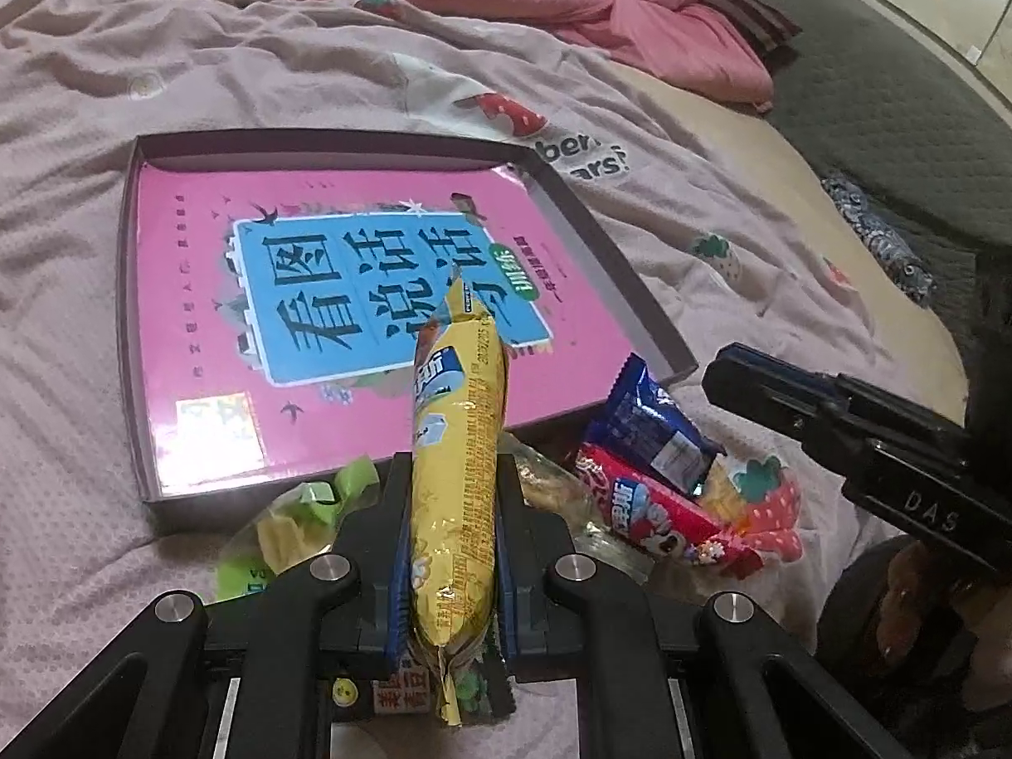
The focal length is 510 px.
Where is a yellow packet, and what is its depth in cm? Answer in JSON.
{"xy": [461, 357], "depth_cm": 12.7}
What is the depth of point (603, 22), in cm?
88.8
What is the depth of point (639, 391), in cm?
23.3
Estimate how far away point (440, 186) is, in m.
0.37
